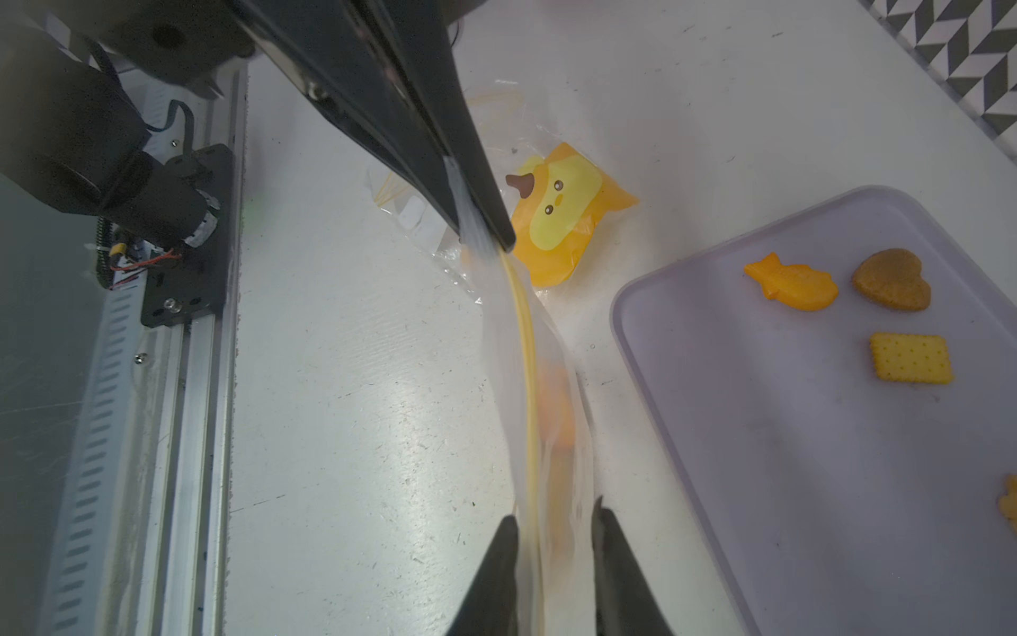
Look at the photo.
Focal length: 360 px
Is the fish at column 803, row 288's width bigger than 20 mm? -> yes
Distance between the fish at column 803, row 288 and the heart at column 888, row 279 please
Tell me briefly. -> My estimate is 62 mm.
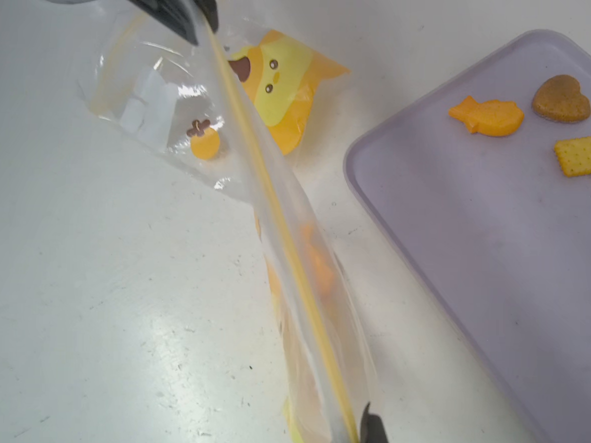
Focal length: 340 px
Is the heart at column 561, row 105's width bigger than 42 mm? -> yes
